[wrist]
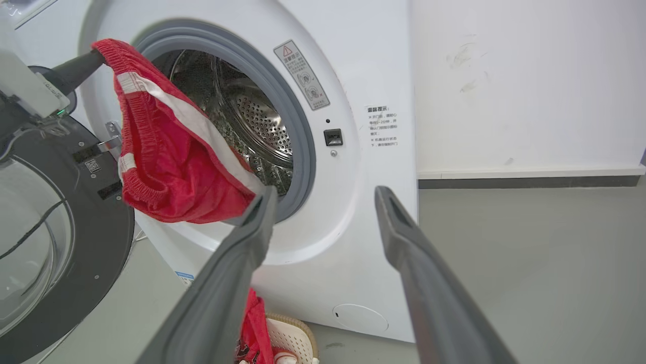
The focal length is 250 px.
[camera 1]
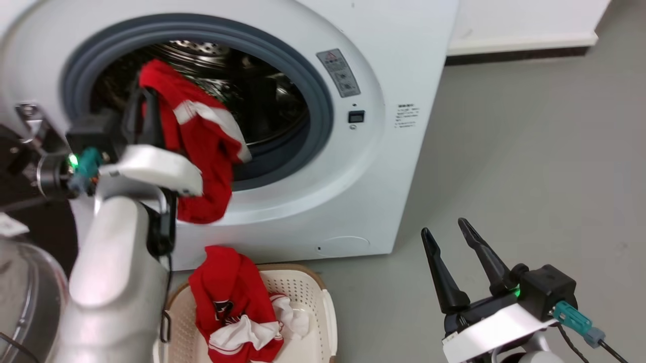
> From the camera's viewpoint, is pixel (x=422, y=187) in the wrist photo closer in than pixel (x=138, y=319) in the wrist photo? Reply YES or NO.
NO.
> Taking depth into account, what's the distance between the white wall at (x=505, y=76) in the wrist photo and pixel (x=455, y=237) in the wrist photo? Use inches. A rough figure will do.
Around 19 inches.
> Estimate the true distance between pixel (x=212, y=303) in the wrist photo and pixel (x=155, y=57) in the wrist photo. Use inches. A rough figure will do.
Around 16 inches.
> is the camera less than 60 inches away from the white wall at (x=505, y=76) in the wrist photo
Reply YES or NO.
YES.
